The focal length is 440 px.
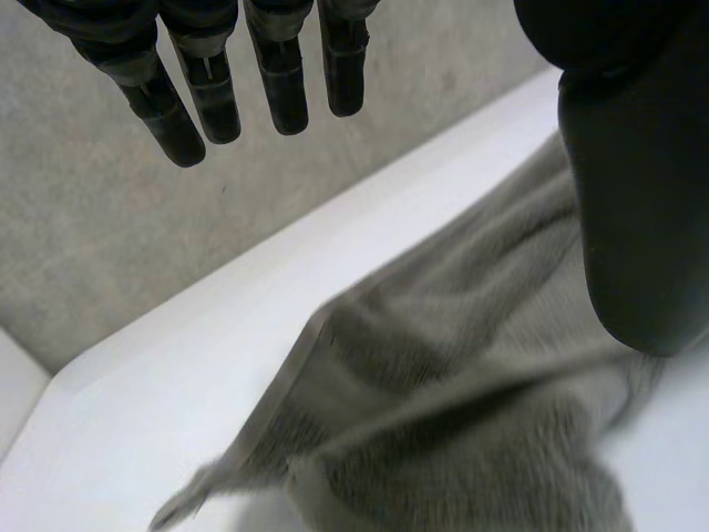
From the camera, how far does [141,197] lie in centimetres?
61.9

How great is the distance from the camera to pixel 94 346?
25.24 inches

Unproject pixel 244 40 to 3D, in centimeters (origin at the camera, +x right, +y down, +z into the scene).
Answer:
(-15.9, -32.7, 61.6)

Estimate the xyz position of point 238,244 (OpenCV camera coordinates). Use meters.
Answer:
(-0.183, -0.040, 0.683)

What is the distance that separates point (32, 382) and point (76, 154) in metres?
0.312

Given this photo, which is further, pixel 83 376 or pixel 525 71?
pixel 525 71

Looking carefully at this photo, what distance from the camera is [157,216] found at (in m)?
0.633

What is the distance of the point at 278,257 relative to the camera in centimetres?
59.8

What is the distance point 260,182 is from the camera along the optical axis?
67.3 cm

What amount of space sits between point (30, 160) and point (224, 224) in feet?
0.846

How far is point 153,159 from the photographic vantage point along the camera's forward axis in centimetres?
61.2

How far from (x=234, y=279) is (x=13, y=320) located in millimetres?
314

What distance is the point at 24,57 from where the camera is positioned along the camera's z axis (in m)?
0.536

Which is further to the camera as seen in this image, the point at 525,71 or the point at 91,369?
the point at 525,71

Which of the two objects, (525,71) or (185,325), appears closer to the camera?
(185,325)

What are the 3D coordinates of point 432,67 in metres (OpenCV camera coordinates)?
(0.129, -0.340, 0.725)

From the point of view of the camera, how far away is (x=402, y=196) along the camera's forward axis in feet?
1.909

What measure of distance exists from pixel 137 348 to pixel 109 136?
0.949ft

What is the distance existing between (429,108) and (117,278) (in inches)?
22.31

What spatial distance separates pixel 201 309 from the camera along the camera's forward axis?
0.565 meters

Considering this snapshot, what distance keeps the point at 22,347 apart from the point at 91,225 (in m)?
0.198
